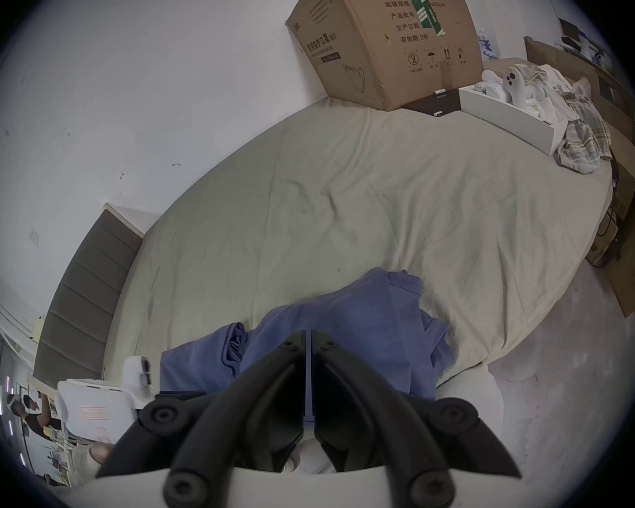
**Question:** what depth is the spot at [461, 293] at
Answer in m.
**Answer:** The distance from the camera to the spot at [461, 293] is 0.188m.

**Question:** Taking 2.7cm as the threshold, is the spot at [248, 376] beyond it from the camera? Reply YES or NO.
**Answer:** YES.

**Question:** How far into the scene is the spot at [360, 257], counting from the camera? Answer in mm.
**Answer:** The range from the camera to the spot at [360, 257] is 272mm.

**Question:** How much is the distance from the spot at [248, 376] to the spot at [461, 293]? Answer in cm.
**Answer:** The Euclidean distance from the spot at [248, 376] to the spot at [461, 293] measures 22.1cm.

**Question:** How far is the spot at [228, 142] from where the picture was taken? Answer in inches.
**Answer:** From the viewpoint of this photo, the spot at [228, 142] is 37.1in away.

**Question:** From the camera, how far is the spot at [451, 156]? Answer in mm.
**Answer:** The z-distance from the camera to the spot at [451, 156] is 299mm.

